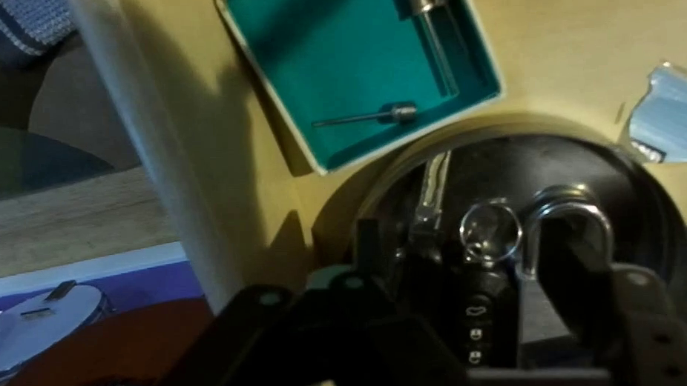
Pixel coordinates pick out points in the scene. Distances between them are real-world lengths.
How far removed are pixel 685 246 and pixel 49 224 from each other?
5.198 ft

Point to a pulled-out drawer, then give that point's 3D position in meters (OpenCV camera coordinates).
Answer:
(596, 10), at (0.082, -0.059, 0.174)

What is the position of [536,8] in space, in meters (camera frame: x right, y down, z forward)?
(0.063, -0.061, 0.176)

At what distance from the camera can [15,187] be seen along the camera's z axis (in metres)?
1.440

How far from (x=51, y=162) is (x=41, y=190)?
0.317ft

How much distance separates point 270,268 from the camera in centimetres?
17.5

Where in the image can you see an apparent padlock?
(539,304)

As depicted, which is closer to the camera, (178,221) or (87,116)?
(178,221)

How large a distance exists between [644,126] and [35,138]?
145.6 cm

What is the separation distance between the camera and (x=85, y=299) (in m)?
1.110

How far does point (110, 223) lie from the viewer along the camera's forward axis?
145.4 cm

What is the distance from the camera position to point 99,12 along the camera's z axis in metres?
0.123

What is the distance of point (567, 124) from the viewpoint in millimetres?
190

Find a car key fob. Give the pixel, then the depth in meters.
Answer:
(478, 316), 0.201 meters

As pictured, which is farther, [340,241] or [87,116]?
[87,116]

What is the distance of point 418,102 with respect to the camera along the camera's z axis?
192mm

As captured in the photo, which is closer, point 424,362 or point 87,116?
point 424,362

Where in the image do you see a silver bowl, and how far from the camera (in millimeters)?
(513, 161), 195 millimeters

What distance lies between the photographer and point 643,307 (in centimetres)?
11.0

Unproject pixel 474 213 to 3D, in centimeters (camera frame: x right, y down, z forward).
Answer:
(5.0, 0.8, 20.5)

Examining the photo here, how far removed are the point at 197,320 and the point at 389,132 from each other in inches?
24.25

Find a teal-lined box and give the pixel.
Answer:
(329, 55)
